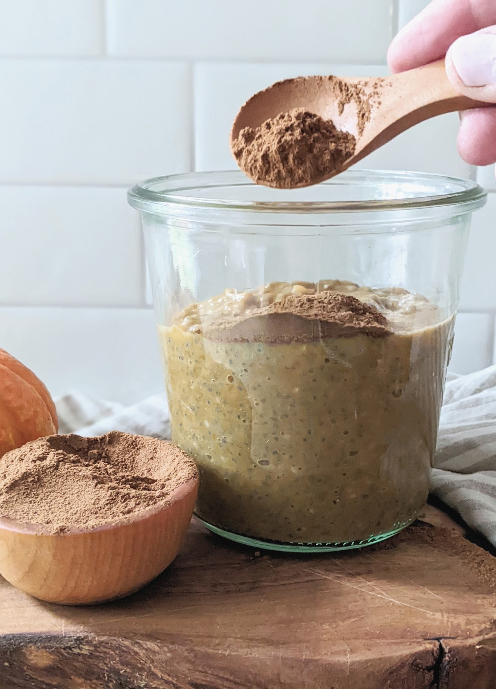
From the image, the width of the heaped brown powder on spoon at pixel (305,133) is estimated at 3.1 centimeters.
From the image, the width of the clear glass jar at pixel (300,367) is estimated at 10.7 centimeters.
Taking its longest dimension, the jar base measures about 6.4 centimeters.
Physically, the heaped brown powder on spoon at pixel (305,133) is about 4.8 centimeters in length.
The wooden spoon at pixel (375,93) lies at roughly 32.4 centimeters from the camera.
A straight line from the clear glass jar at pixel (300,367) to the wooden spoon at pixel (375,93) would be 8.5 centimeters long.
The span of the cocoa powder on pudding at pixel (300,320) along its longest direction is 5.1 centimeters.
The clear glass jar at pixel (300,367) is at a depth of 31.3 centimeters.
